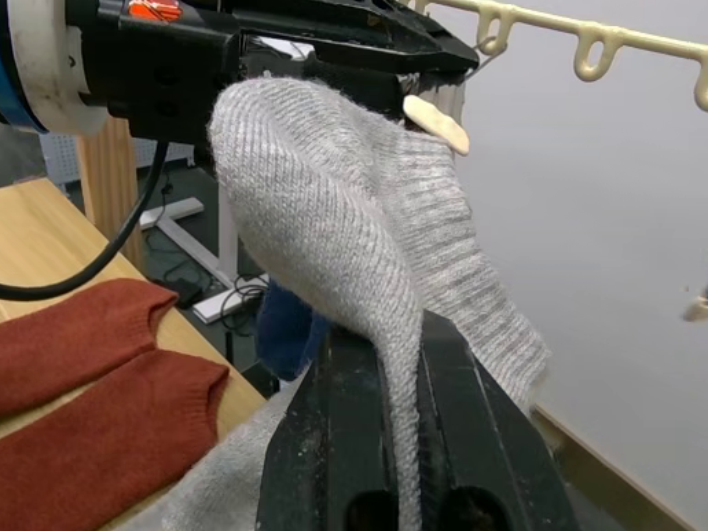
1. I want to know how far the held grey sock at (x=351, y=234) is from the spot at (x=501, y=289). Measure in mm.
~60 millimetres
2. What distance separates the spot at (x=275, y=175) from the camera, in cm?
Its depth is about 7.9 centimetres.
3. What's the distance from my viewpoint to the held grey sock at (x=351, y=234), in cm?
That's 8.0 centimetres.
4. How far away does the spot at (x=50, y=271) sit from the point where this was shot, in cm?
Around 41.4 centimetres.
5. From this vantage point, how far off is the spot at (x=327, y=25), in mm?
It's roughly 151 millimetres from the lens.
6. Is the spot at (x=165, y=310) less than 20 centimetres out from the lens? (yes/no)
No.
